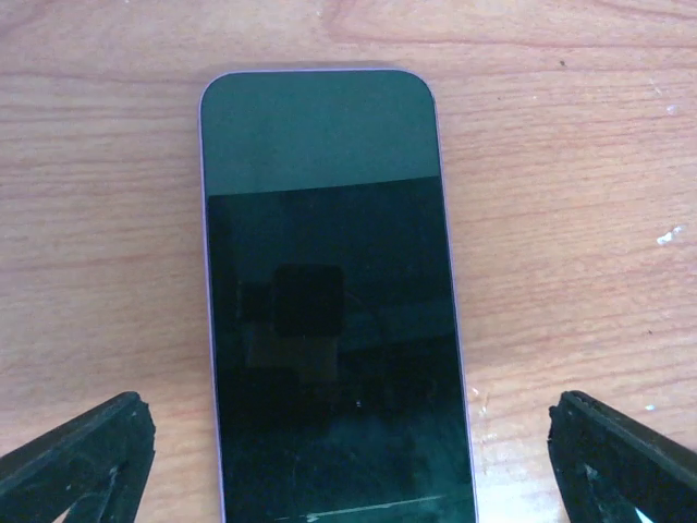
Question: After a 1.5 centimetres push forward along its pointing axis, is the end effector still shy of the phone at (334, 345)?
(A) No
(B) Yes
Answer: (B) Yes

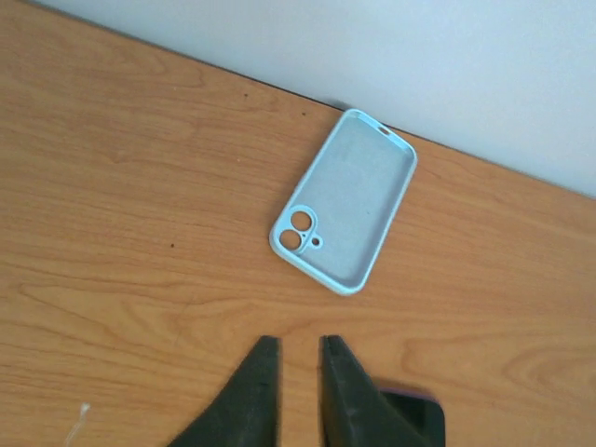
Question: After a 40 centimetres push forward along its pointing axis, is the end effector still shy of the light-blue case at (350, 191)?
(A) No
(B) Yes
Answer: (A) No

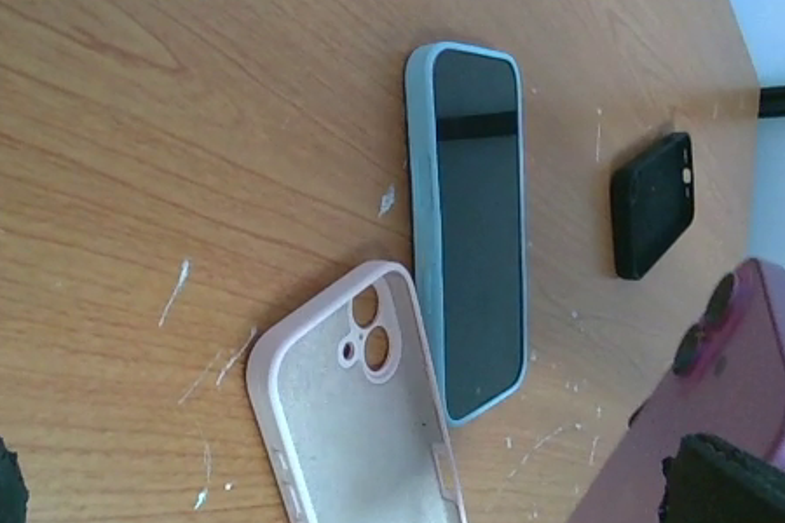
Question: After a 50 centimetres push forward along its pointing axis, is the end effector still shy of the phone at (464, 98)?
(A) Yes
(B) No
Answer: (B) No

